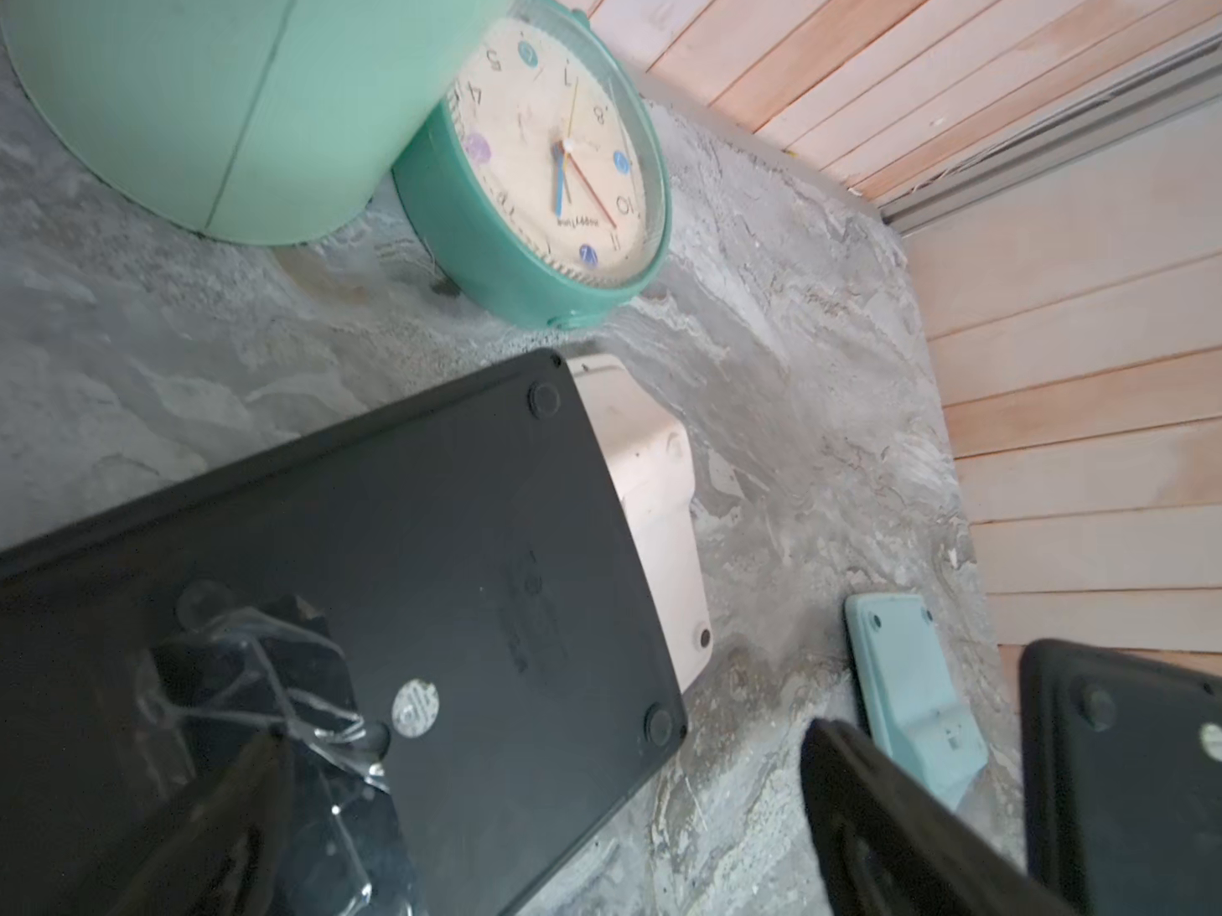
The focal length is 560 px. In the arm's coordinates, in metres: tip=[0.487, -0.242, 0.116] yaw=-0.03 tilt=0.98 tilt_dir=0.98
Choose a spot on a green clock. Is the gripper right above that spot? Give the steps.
Green clock: at (529, 173)
Where the gripper would land: (416, 710)
Error right in the image ≈ 0.033 m
Error up in the image ≈ 0.162 m
Image right, in the arm's axes = (cos(yaw), sin(yaw)) = (cos(-0.03), sin(-0.03)) = (1.000, -0.030)
Image up, in the arm's axes = (-sin(yaw), cos(yaw)) = (0.030, 1.000)
Move = error right × image right + error up × image up = 0.033 × (1.000, -0.030) + 0.162 × (0.030, 1.000) = (0.038, 0.161) m
Goal = tip + move = (0.487, -0.242) + (0.038, 0.161) = (0.525, -0.081) m
Distance to move = √(0.038² + 0.161²) = 0.165 m
Lined up (within 0.02 m)? 0.165 ≥ 0.02, so no
